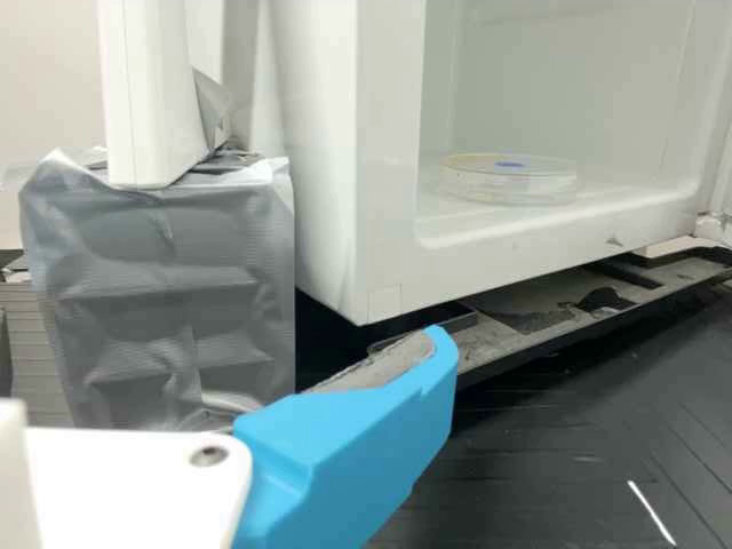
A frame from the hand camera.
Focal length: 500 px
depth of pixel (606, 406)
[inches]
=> Approx. 9.6 inches
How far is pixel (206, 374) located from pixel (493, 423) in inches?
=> Approx. 5.1 inches
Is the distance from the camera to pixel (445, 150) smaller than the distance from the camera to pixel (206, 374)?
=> No
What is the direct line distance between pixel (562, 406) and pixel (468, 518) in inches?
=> Approx. 3.3 inches
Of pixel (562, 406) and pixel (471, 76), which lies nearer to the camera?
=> Pixel (562, 406)
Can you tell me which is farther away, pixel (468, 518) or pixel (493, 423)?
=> Pixel (493, 423)
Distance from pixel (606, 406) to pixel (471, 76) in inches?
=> Approx. 15.6 inches
